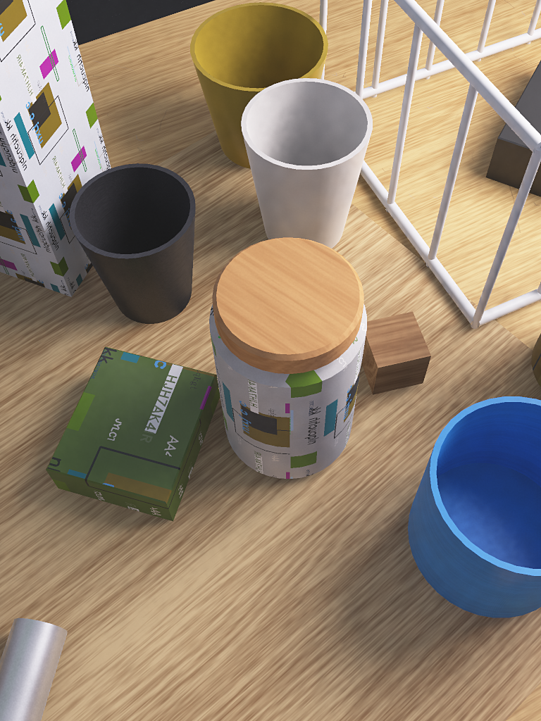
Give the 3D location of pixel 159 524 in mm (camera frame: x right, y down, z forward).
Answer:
(-61, 90, 425)

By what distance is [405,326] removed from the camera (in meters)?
0.45

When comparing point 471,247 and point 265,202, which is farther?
point 471,247

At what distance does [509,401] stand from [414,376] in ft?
0.29

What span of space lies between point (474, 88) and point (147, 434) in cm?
24.8

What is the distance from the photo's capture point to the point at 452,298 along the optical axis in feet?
1.62

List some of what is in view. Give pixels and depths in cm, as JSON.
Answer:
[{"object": "box", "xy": [136, 433], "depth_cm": 42.4}, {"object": "jar", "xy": [288, 354], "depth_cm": 32.8}]

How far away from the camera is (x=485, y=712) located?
373mm

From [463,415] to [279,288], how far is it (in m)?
0.11

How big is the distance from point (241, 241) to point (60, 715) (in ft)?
1.01

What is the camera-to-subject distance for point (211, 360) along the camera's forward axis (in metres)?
0.48

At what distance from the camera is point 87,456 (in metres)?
0.42

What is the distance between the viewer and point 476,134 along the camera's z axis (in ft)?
1.90

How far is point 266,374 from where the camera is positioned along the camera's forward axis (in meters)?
0.34

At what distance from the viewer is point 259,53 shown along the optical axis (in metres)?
0.56

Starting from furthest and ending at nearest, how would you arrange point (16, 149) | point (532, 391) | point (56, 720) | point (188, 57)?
point (188, 57), point (532, 391), point (16, 149), point (56, 720)

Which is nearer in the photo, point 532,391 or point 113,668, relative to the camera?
point 113,668

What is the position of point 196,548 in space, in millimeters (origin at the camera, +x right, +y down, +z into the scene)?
(-40, 101, 418)
